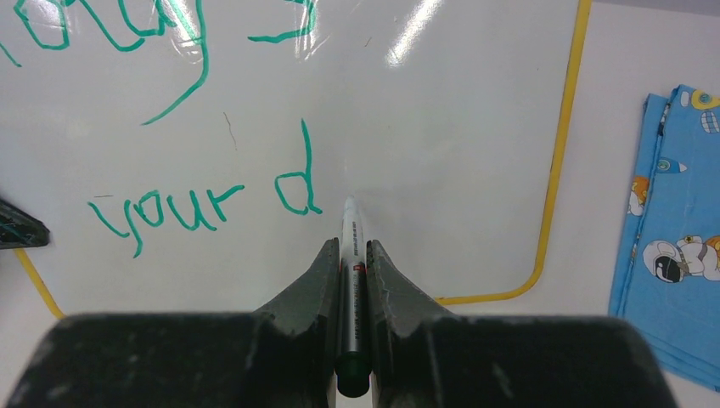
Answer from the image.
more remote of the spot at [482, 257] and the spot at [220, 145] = the spot at [482, 257]
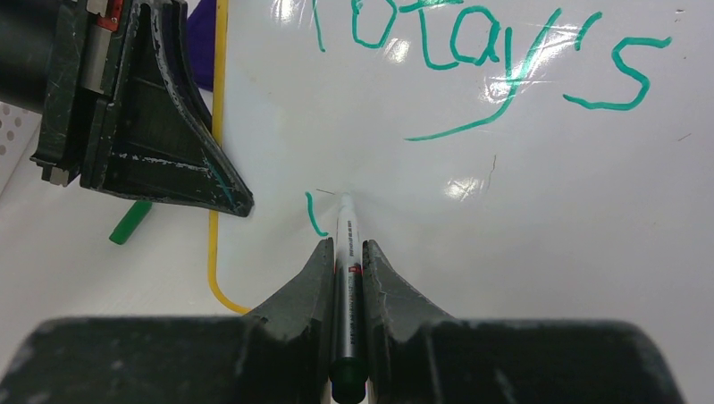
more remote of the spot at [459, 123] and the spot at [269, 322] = the spot at [459, 123]
